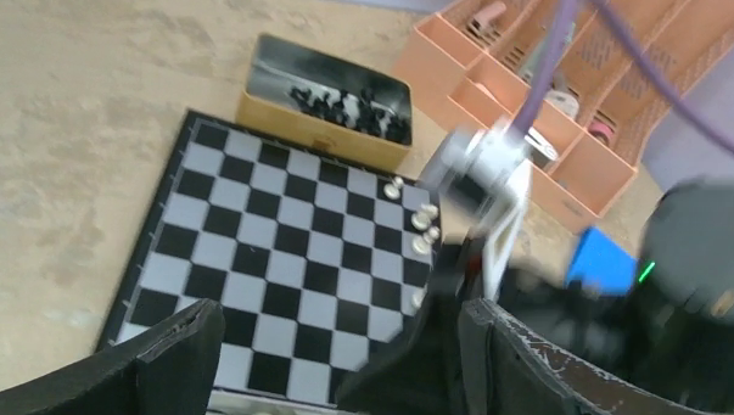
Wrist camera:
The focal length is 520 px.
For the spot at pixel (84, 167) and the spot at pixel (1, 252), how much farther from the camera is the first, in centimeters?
6.7
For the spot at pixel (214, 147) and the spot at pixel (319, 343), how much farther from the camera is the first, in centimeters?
7.7
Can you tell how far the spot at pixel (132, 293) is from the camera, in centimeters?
39.6
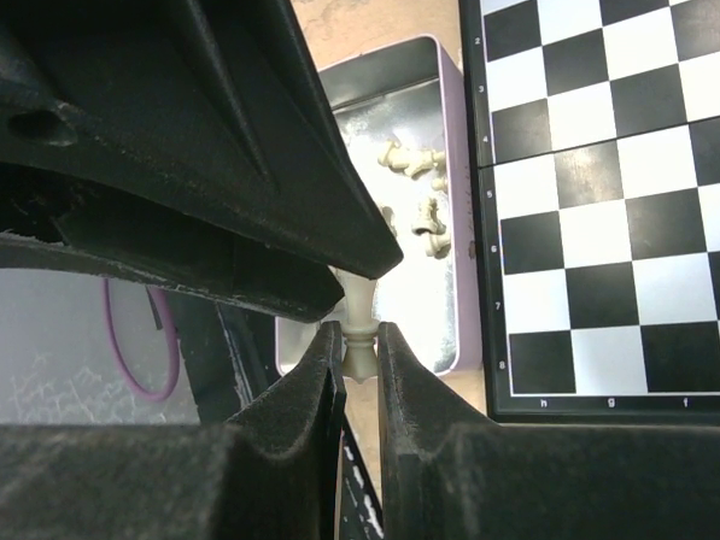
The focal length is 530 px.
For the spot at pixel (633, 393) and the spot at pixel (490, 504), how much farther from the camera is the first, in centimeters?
21.1
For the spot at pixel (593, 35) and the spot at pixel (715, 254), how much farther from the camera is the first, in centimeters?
4.4
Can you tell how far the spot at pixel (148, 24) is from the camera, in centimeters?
11.4
